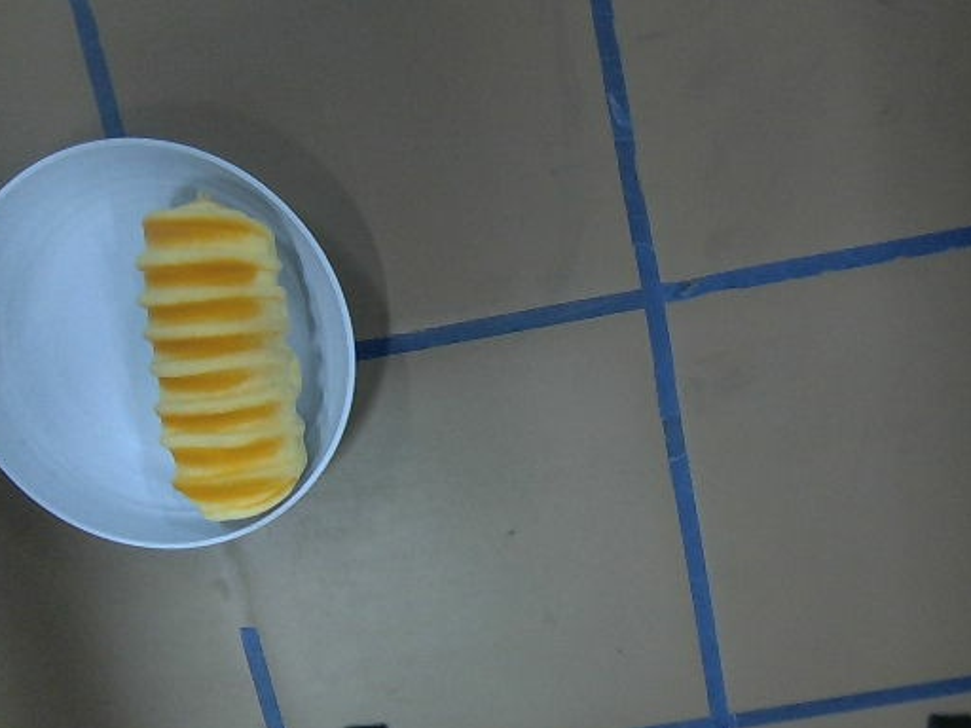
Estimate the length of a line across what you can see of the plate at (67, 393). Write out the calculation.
Real span: about 19.7 cm
Opposite edges: (165, 143), (165, 546)
Apparent span = 546 - 143 = 403 px
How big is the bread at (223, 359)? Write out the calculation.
Real span: about 15.2 cm
Opposite edges: (201, 197), (246, 517)
Apparent span = sqrt((246 - 201)^2 + (517 - 197)^2) = 323 px
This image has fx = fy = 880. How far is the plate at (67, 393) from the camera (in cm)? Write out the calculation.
Distance from the camera = focal length * real span / apparent span = 880 * 19.7 / 403 = 43.0 cm
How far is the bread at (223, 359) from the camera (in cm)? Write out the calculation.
Distance from the camera = focal length * real span / apparent span = 880 * 15.2 / 323 = 41.4 cm
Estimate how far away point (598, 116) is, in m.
0.422
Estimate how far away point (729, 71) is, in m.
0.417
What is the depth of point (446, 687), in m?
0.487
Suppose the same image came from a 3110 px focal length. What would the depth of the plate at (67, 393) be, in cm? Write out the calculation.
Distance from the camera = focal length * real span / apparent span = 3110 * 19.7 / 403 = 152.0 cm
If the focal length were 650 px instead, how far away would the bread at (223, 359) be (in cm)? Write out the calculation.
Distance from the camera = focal length * real span / apparent span = 650 * 15.2 / 323 = 30.6 cm
